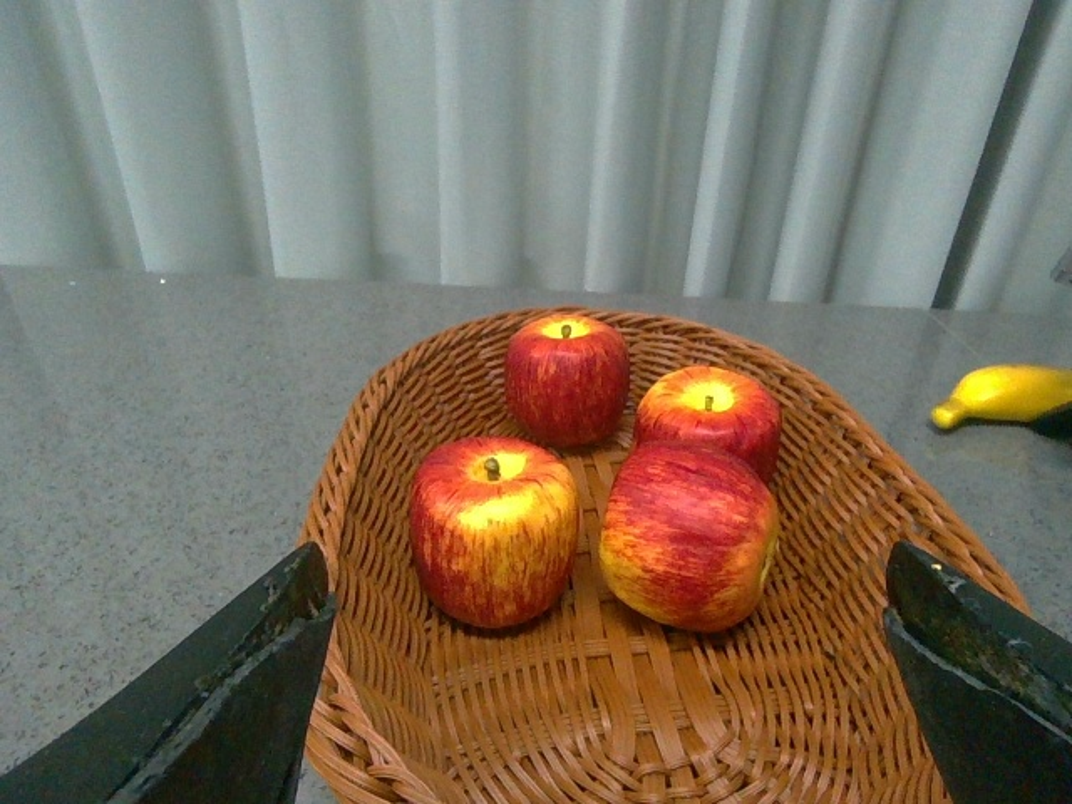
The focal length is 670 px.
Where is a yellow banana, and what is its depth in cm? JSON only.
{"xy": [1022, 394], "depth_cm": 45.2}
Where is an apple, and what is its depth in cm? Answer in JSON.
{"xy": [493, 501], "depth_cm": 23.9}
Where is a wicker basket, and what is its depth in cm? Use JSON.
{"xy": [590, 704], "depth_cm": 23.8}
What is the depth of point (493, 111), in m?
0.582
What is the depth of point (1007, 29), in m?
0.525
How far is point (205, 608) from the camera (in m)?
0.286
